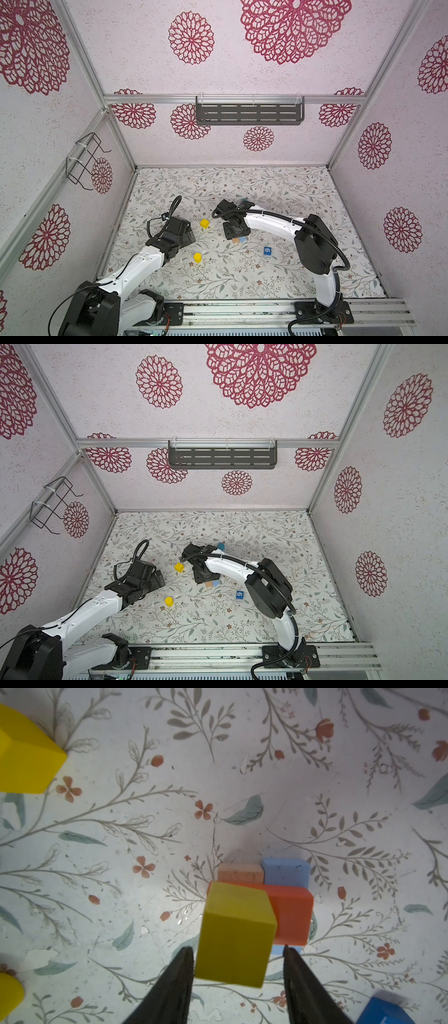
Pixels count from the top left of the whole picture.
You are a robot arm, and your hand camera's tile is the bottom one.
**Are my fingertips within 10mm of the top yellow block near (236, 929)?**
No.

